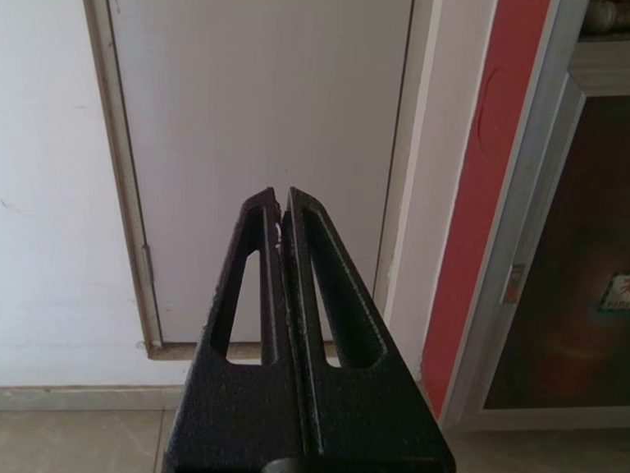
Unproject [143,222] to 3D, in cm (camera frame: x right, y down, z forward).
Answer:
(-37.4, -3.0, 111.9)

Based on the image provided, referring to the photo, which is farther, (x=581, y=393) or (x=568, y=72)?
(x=581, y=393)

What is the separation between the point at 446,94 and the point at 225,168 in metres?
0.432

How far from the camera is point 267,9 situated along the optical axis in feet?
2.939

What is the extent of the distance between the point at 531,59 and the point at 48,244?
97.0 centimetres

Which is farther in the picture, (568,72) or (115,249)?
(115,249)

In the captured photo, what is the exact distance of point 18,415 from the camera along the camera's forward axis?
53.15 inches

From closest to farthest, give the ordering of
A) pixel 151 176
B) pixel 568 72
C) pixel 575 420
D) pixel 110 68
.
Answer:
pixel 568 72 < pixel 110 68 < pixel 151 176 < pixel 575 420

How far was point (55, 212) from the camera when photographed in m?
1.052

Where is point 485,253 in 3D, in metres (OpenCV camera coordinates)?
(0.287, 0.028, 0.966)

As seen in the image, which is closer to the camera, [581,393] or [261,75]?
[261,75]

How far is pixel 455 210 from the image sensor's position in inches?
43.04

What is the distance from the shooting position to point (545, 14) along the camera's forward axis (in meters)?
0.748

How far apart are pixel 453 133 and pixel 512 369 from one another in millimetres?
488

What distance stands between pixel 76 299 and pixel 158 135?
0.468 metres

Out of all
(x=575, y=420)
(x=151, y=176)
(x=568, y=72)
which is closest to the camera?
(x=568, y=72)

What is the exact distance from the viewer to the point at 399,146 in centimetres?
107.0

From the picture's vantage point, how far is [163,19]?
2.906 feet

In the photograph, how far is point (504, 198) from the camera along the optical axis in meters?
0.890

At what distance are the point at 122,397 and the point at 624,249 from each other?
1.173 metres

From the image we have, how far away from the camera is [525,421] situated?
122.5cm

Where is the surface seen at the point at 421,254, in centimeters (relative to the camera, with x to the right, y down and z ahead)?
(22.0, 3.8, 117.7)

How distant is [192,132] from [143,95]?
11.5 centimetres
